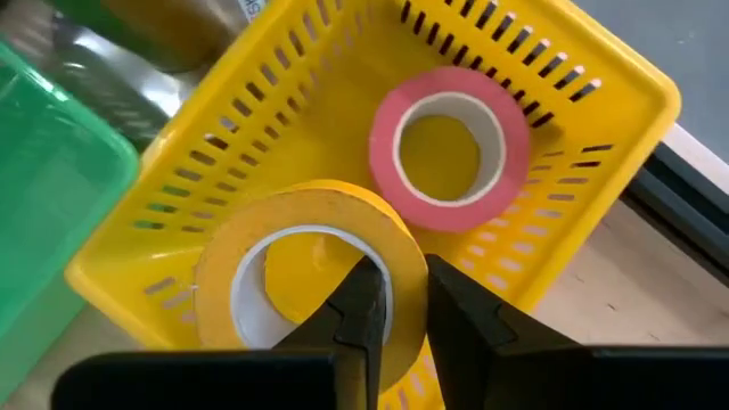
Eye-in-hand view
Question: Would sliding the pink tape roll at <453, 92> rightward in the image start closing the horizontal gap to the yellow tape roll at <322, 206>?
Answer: no

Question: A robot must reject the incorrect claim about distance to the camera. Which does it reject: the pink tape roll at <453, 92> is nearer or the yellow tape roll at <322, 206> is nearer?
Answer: the pink tape roll is nearer

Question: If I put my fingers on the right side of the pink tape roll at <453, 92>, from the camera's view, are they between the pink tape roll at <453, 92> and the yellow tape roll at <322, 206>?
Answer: no

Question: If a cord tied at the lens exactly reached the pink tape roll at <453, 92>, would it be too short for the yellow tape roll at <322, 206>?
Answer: no

